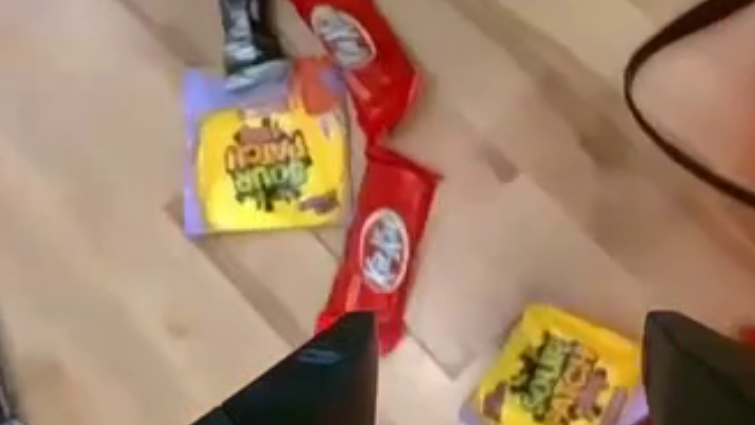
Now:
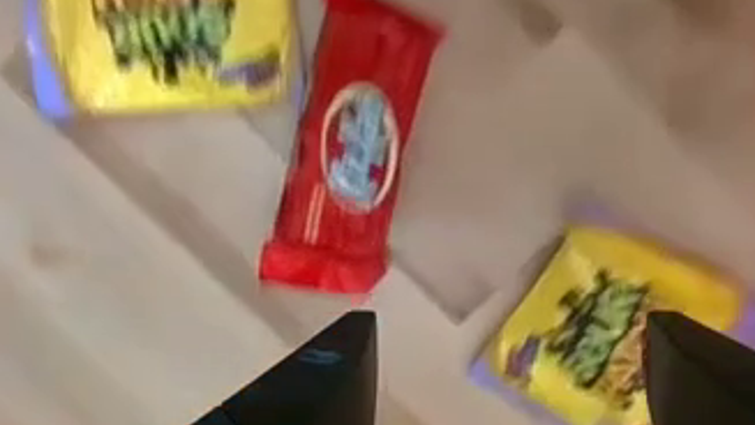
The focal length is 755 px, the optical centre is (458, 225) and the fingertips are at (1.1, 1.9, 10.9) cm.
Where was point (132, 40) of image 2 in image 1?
[247, 185]
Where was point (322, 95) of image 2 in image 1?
[361, 216]
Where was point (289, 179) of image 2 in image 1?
[338, 271]
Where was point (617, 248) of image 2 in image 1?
[556, 316]
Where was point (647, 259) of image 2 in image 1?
[577, 324]
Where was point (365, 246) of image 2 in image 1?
[386, 317]
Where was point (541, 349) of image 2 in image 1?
[507, 391]
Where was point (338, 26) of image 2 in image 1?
[373, 174]
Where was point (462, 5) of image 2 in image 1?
[454, 160]
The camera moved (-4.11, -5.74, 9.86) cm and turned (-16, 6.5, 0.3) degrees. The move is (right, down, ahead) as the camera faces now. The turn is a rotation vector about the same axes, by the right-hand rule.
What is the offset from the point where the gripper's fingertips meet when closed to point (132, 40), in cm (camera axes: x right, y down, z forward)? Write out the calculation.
Match in image 1: (247, 185)
Lens distortion: small
Without the rotation = (247, 185) rotated by (16, -6.5, -0.3) degrees = (135, -41)
Parallax in y = -41 − 40 = -81 px
Pixels from centre = -41 − 225 = -266 px
Depth = (focal length × move down − pixels from centre × move ahead) ÷ parallax = (755 × (-5.74) − (-266) × 9.86) ÷ (-81) = (-4333.7 − (-2622.76)) ÷ (-81) = -1710.94 ÷ (-81) = 21.1 cm
Right of the camera = (x − centre x) × depth ÷ focal length = (132 − 458) × 21.1 ÷ 755 = -9.1 cm
Down from the camera = (y − centre y) × depth ÷ focal length = (40 − 225) × 21.1 ÷ 755 = -5.2 cm
Offset = (right, down, depth) − fingertips = (-9.1, -5.2, 21.1) − (1.1, 1.9, 10.9) = (-10.2, -7.1, 10.2) cm
If I closed now, would that point be between the fingertips? no
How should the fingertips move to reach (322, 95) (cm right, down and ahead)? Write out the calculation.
Match in image 1: (361, 216)
Lens distortion: small
Without the rotation = (361, 216) rotated by (16, -6.5, -0.3) degrees = (265, -3)
Parallax in y = -3 − 95 = -98 px
Pixels from centre = -3 − 225 = -228 px
Depth = (focal length × move down − pixels from centre × move ahead) ÷ parallax = (755 × (-5.74) − (-228) × 9.86) ÷ (-98) = (-4333.7 − (-2248.08)) ÷ (-98) = -2085.62 ÷ (-98) = 21.3 cm
Right of the camera = (x − centre x) × depth ÷ focal length = (322 − 458) × 21.3 ÷ 755 = -3.8 cm
Down from the camera = (y − centre y) × depth ÷ focal length = (95 − 225) × 21.3 ÷ 755 = -3.7 cm
Offset = (right, down, depth) − fingertips = (-3.8, -3.7, 21.3) − (1.1, 1.9, 10.9) = (-4.9, -5.6, 10.4) cm
If I closed now, would that point be between the fingertips? no
